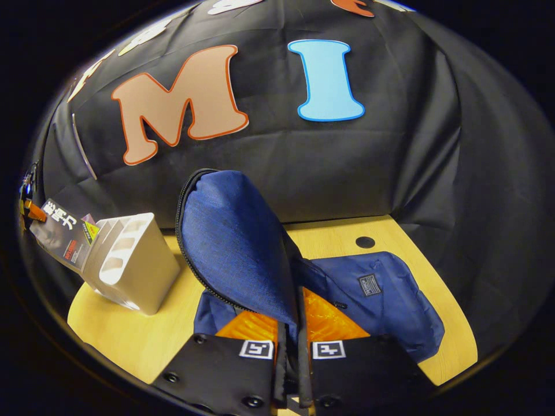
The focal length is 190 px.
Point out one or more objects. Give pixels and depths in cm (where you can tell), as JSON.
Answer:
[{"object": "white bookshelf", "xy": [134, 271]}, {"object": "yellow wooden worktop", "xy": [129, 335]}, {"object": "held book", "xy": [62, 237]}, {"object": "schoolbag", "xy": [383, 300], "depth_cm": 24.3}]

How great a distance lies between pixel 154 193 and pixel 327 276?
0.541m

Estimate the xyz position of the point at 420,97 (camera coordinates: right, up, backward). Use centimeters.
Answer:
(39.1, 36.6, -31.1)

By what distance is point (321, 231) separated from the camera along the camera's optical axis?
0.531 metres

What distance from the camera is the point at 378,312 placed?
0.225 m

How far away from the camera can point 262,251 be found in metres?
0.114

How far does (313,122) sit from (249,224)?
0.366 meters

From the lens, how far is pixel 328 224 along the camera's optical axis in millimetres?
562

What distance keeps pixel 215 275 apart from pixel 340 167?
1.417 feet

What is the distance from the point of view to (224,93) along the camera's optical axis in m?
0.334

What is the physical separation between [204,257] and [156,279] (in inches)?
15.10

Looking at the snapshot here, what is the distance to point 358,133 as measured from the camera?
390 millimetres

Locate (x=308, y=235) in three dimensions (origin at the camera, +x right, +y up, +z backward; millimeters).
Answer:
(89, -91, -526)

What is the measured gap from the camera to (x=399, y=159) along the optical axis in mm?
423

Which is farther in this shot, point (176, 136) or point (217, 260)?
point (176, 136)

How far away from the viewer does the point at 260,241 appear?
0.120 metres

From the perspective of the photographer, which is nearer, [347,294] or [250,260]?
[250,260]

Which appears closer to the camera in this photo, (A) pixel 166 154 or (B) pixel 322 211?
(A) pixel 166 154
